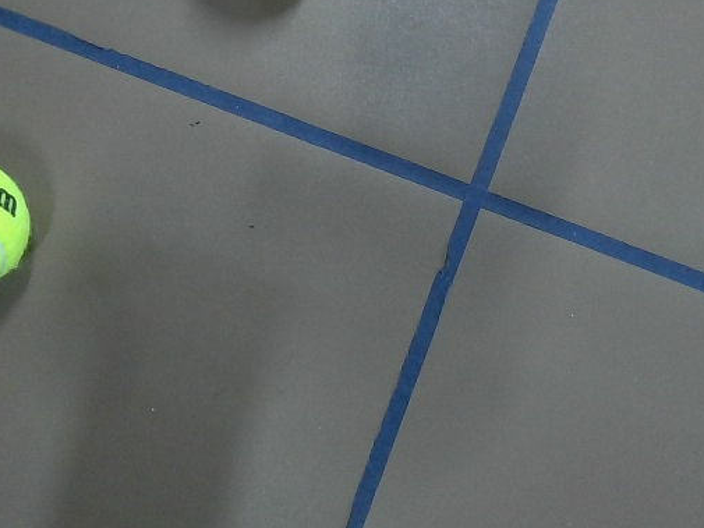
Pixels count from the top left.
**How much is the distance from the point at (667,421) to the point at (623,259)?
[A] 189 mm
[B] 91 mm
[C] 131 mm**
[B]

**Roughly how far is the point at (310,215) from the point at (509,49) in the actual scene?
[A] 38 mm
[B] 146 mm
[C] 75 mm
[D] 286 mm**
[B]

**what's the real distance the point at (50,177) to the point at (198,31)
[A] 115 mm
[B] 215 mm**
[A]

**Is distance camera to the point at (667,421) smaller than 800 mm?
[A] Yes
[B] No**
[A]

